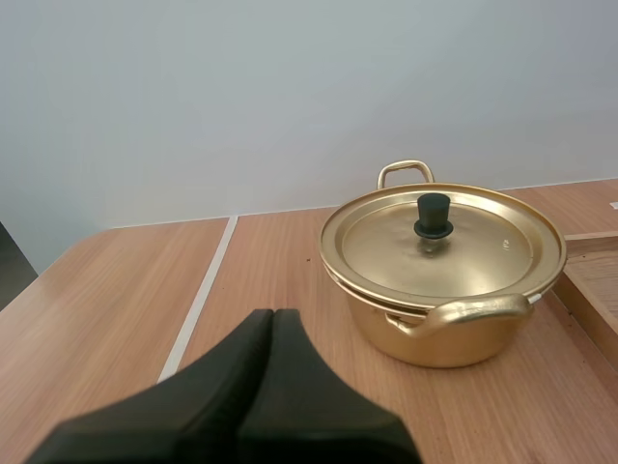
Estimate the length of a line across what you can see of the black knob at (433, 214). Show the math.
True size ≈ 3.3 cm
Opposite edges: (433, 192), (433, 239)
Size in the image = 239 - 192 = 47 px
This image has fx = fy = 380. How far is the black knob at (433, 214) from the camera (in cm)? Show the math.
Depth = focal length · true size / size in the image = 380 · 3.3 / 47 = 26.7 cm
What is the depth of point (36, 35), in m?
0.40
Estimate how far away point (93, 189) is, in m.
0.50
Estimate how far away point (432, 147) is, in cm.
45.5
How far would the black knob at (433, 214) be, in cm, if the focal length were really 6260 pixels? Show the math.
Depth = focal length · true size / size in the image = 6260 · 3.3 / 47 = 439.5 cm
